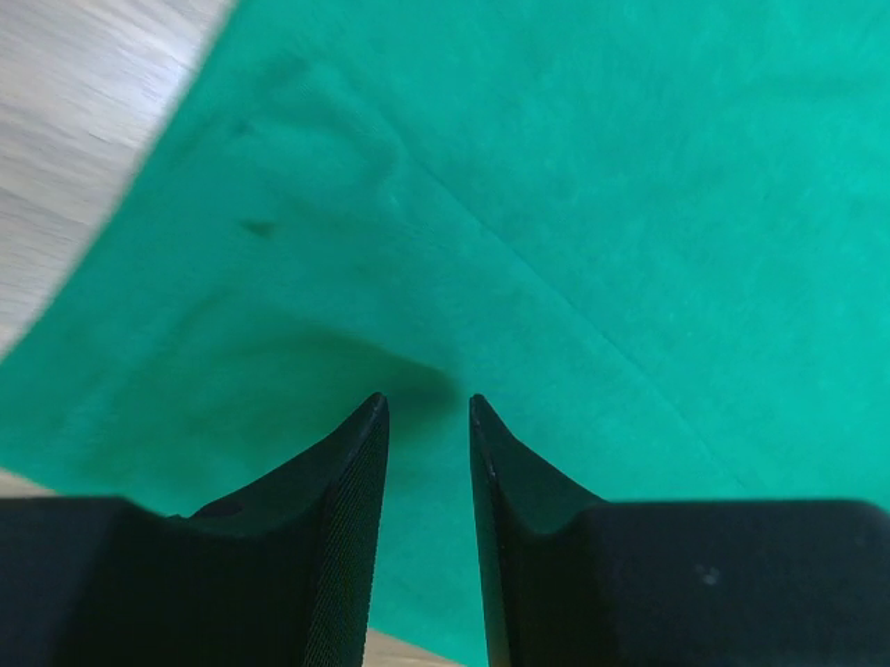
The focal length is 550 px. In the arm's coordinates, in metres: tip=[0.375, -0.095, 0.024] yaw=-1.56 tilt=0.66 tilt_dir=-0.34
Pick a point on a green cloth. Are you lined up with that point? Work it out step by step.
Green cloth: at (604, 216)
Spot straight below the gripper: (419, 399)
Offset right in the image ~ 0.054 m
Offset up in the image ~ 0.051 m
Image right, in the arm's axes = (cos(yaw), sin(yaw)) = (cos(-1.56), sin(-1.56)) = (0.011, -1.000)
Image up, in the arm's axes = (-sin(yaw), cos(yaw)) = (1.000, 0.011)
Move = offset right * image right + offset up * image up = 0.054 * (0.011, -1.000) + 0.051 * (1.000, 0.011) = (0.052, -0.053) m
New position = tip + move = (0.375, -0.095) + (0.052, -0.053) = (0.427, -0.148) m
Distance to move = sqrt(0.052**2 + (-0.053)**2) = 0.074 m
Lined up (within 0.02 m)? 0.074 >= 0.02, so no
